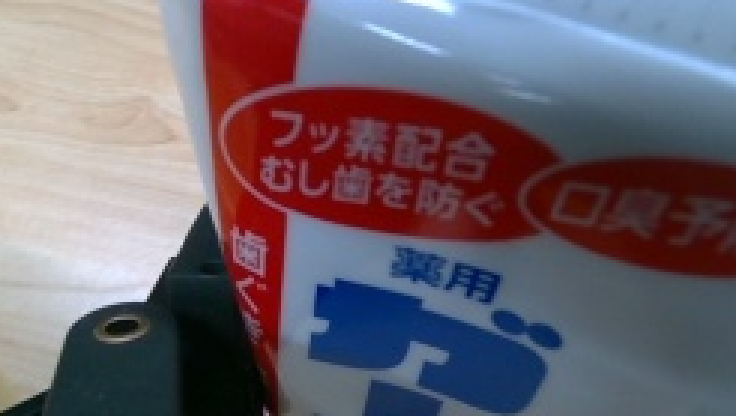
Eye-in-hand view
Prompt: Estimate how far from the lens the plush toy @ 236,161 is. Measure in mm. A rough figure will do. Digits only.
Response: no plush toy in view

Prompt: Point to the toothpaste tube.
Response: 554,234

